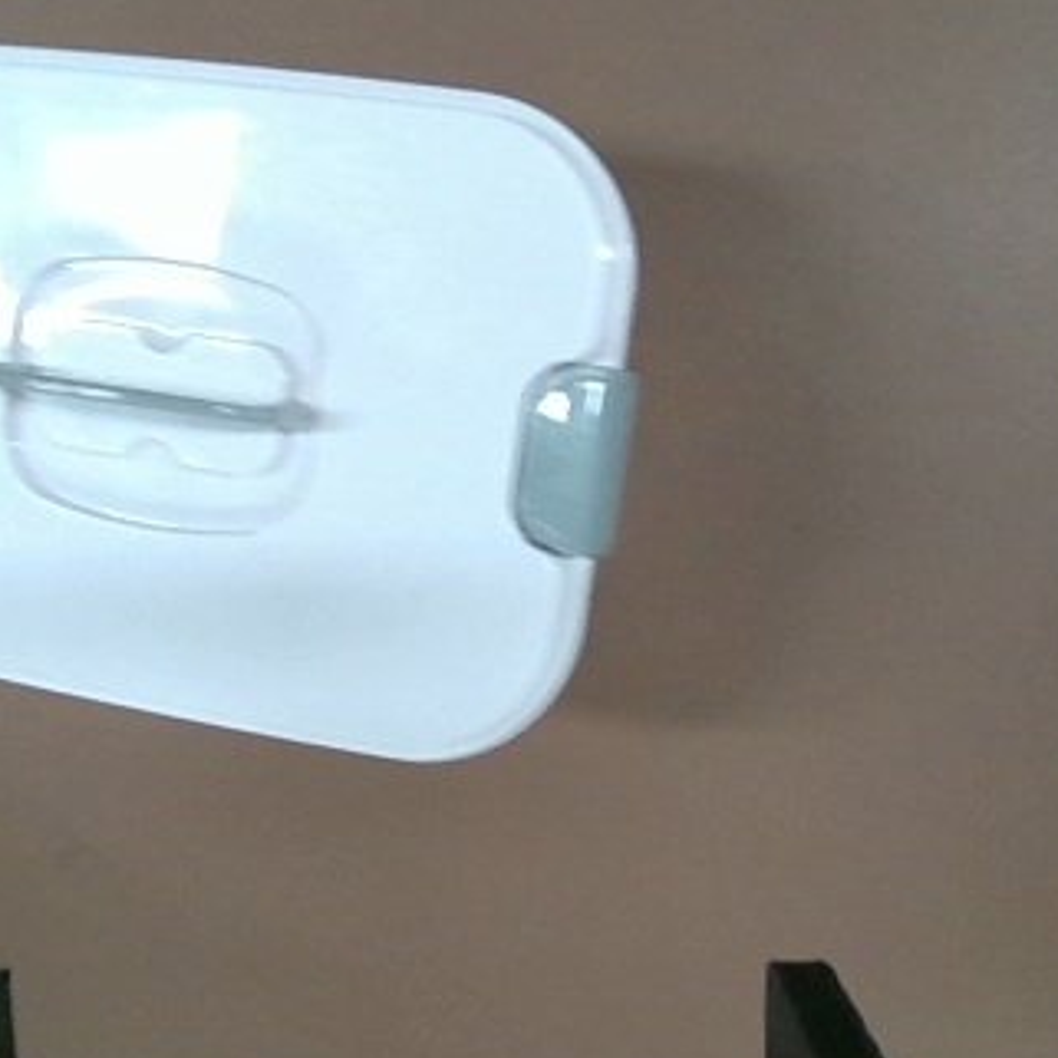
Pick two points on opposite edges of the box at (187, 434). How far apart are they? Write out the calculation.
Physical size ≈ 23.9 cm
Endpoints: (148, 711), (240, 71)
Apparent size = √((240 − 148)² + (711 − 71)²) = 647 px
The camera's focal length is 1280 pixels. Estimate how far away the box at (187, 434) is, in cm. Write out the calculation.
Distance = focal length × physical size / apparent size = 1280 × 23.9 / 647 = 47.3 cm
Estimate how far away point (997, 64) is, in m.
0.536
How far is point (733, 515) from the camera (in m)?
0.582
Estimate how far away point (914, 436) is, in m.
0.561
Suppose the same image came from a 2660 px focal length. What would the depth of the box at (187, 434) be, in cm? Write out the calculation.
Distance = focal length × physical size / apparent size = 2660 × 23.9 / 647 = 98.3 cm
